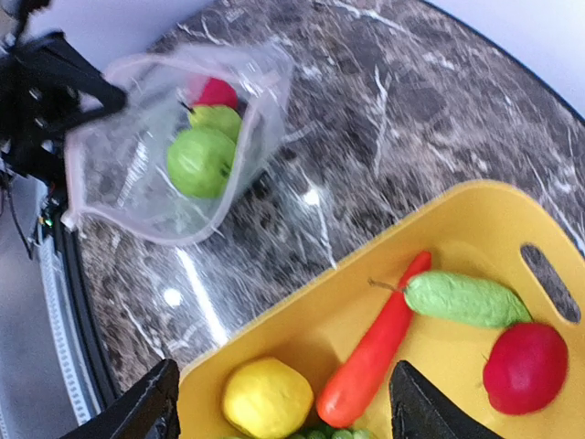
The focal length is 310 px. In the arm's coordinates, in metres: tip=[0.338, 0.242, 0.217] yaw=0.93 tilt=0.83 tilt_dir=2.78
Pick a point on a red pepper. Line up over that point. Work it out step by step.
Red pepper: at (350, 390)
Going straight down, the gripper lands at: (347, 343)
Error right in the image ≈ 0.007 m
Error up in the image ≈ -0.037 m
Image right, in the arm's axes = (cos(yaw), sin(yaw)) = (cos(0.93), sin(0.93)) = (0.598, 0.802)
Image up, in the arm's axes = (-sin(yaw), cos(yaw)) = (-0.802, 0.598)
Move = error right × image right + error up × image up = 0.007 × (0.598, 0.802) + (-0.037) × (-0.802, 0.598) = (0.034, -0.017) m
Goal = tip + move = (0.338, 0.242) + (0.034, -0.017) = (0.372, 0.225) m
Distance to move = √(0.034² + (-0.017)²) = 0.038 m
Already lined up (within 0.02 m)? 0.038 ≥ 0.02, so no
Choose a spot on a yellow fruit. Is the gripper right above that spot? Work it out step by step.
Yellow fruit: at (267, 397)
Going straight down, the gripper lands at: (347, 343)
Error right in the image ≈ -0.056 m
Error up in the image ≈ -0.039 m
Image right, in the arm's axes = (cos(yaw), sin(yaw)) = (cos(0.93), sin(0.93)) = (0.598, 0.802)
Image up, in the arm's axes = (-sin(yaw), cos(yaw)) = (-0.802, 0.598)
Move = error right × image right + error up × image up = -0.056 × (0.598, 0.802) + (-0.039) × (-0.802, 0.598) = (-0.002, -0.068) m
Goal = tip + move = (0.338, 0.242) + (-0.002, -0.068) = (0.336, 0.174) m
Distance to move = √((-0.002)² + (-0.068)²) = 0.068 m
Lined up (within 0.02 m)? 0.068 ≥ 0.02, so no
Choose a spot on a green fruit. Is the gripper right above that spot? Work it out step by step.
Green fruit: at (199, 157)
Going straight down, the gripper lands at: (347, 343)
Error right in the image ≈ -0.118 m
Error up in the image ≈ 0.170 m
Image right, in the arm's axes = (cos(yaw), sin(yaw)) = (cos(0.93), sin(0.93)) = (0.598, 0.802)
Image up, in the arm's axes = (-sin(yaw), cos(yaw)) = (-0.802, 0.598)
Move = error right × image right + error up × image up = -0.118 × (0.598, 0.802) + 0.170 × (-0.802, 0.598) = (-0.207, 0.007) m
Goal = tip + move = (0.338, 0.242) + (-0.207, 0.007) = (0.131, 0.249) m
Distance to move = √((-0.207)² + 0.007²) = 0.207 m
Lined up (within 0.02 m)? 0.207 ≥ 0.02, so no
